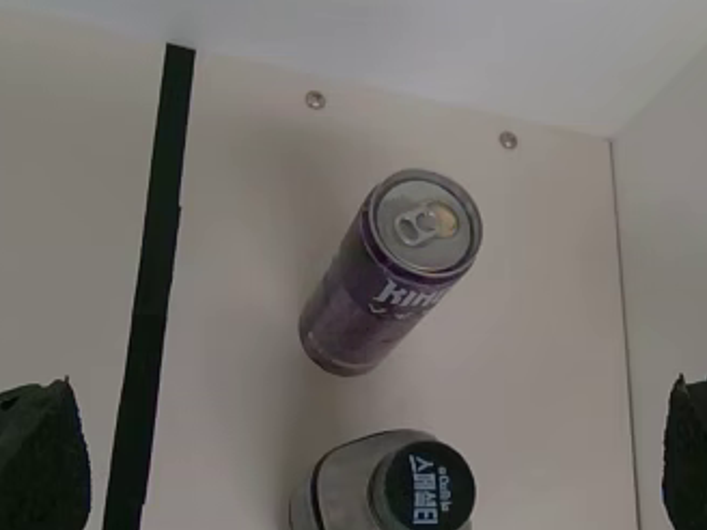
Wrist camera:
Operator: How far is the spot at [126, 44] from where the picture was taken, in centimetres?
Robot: 56.3 centimetres or so.
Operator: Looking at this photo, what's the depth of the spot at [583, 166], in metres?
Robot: Looks like 0.621 metres.
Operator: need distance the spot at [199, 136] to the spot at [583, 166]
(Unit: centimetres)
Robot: I get 27.4 centimetres.
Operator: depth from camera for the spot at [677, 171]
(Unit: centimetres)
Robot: 54.4 centimetres from the camera.
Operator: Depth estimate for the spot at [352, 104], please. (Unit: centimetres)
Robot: It's about 58.9 centimetres away.
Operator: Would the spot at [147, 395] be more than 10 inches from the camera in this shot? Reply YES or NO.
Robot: YES
